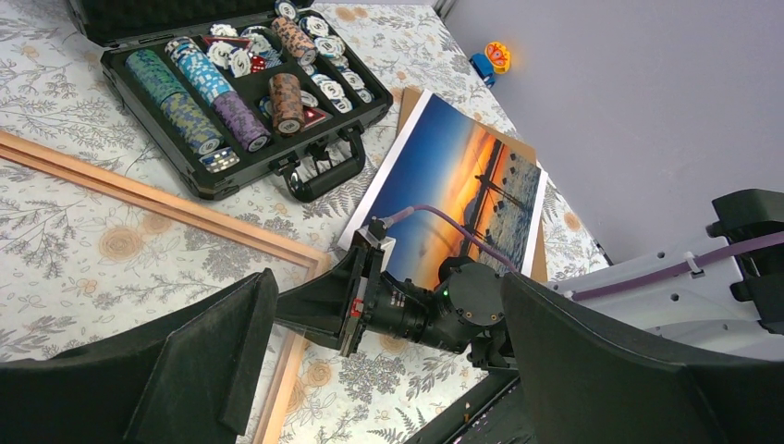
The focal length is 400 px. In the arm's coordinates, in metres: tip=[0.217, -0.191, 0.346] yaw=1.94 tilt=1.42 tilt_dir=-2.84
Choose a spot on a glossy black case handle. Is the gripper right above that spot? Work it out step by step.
Glossy black case handle: at (309, 190)
Spot straight below the gripper: (253, 392)
Error right in the picture ≈ 0.024 m
Error up in the picture ≈ 0.247 m
Picture right, in the arm's axes = (cos(yaw), sin(yaw)) = (cos(1.94), sin(1.94)) = (-0.361, 0.933)
Picture up, in the arm's axes = (-sin(yaw), cos(yaw)) = (-0.933, -0.361)
Move = error right * picture right + error up * picture up = 0.024 * (-0.361, 0.933) + 0.247 * (-0.933, -0.361) = (-0.239, -0.067) m
Target = tip + move = (0.217, -0.191) + (-0.239, -0.067) = (-0.022, -0.258) m
Length of the move = sqrt((-0.239)^2 + (-0.067)^2) = 0.248 m
Lined up (within 0.02 m)? 0.248 >= 0.02, so no
